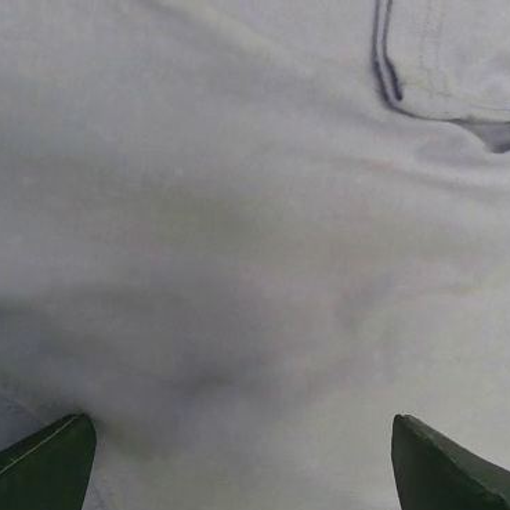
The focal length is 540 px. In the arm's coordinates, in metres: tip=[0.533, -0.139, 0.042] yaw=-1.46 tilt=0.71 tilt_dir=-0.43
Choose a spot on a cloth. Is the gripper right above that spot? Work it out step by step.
Cloth: pixel (167, 220)
Going straight down, the gripper lands at: (209, 393)
Offset right in the image: about -0.012 m
Offset up in the image: about 0.054 m
Image right, in the arm's axes = (cos(yaw), sin(yaw)) = (cos(-1.46), sin(-1.46)) = (0.111, -0.994)
Image up, in the arm's axes = (-sin(yaw), cos(yaw)) = (0.994, 0.111)
Move = offset right * image right + offset up * image up = -0.012 * (0.111, -0.994) + 0.054 * (0.994, 0.111) = (0.052, 0.018) m
Target = tip + move = (0.533, -0.139) + (0.052, 0.018) = (0.585, -0.121) m
Length of the move = sqrt(0.052^2 + 0.018^2) = 0.055 m
Lined up (within 0.02 m)? 0.055 >= 0.02, so no
